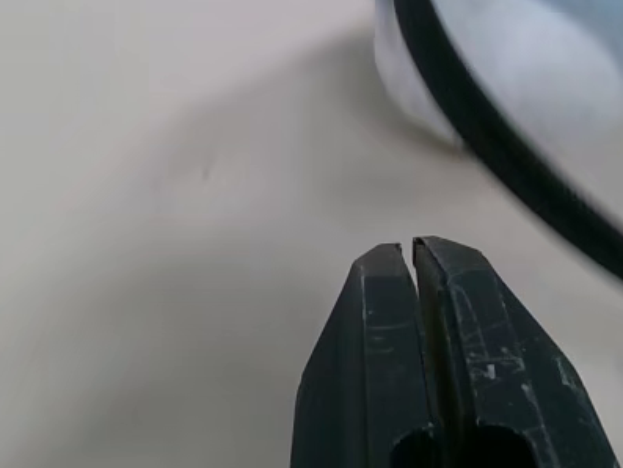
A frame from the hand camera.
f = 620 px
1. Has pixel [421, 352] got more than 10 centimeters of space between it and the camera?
nope
